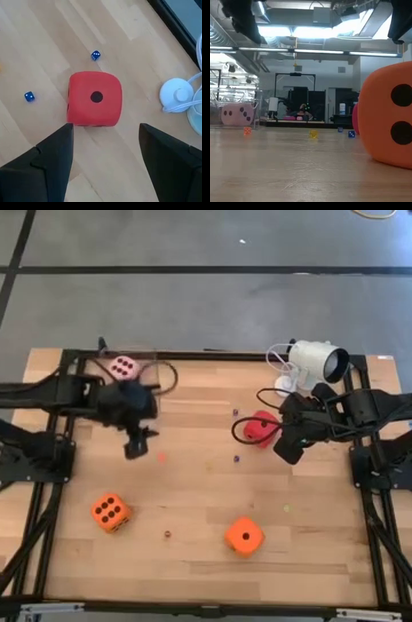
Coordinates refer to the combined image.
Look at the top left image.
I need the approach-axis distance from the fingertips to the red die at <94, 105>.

About 148 millimeters

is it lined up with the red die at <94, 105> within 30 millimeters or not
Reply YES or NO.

NO

